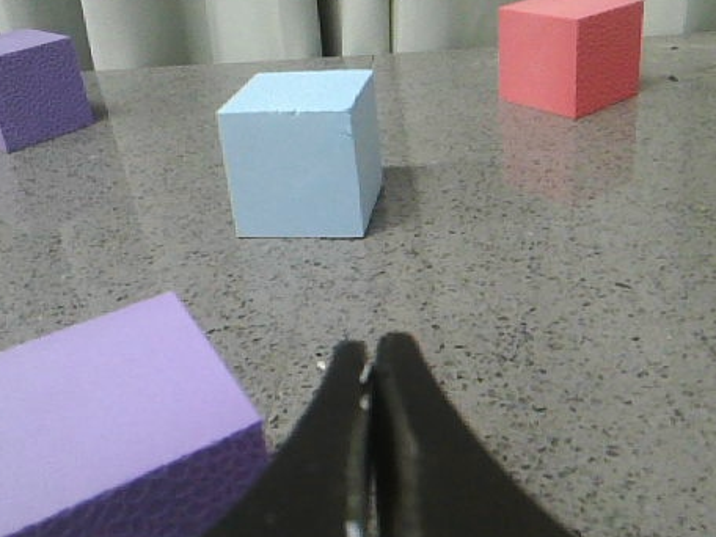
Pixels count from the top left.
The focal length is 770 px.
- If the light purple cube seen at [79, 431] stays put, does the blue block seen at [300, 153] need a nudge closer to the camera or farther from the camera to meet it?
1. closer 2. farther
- 1
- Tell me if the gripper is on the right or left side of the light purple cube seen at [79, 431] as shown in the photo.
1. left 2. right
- 2
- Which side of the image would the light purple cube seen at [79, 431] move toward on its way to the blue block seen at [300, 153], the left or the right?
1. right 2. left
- 1
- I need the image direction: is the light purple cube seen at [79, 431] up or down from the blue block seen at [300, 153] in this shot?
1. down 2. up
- 1
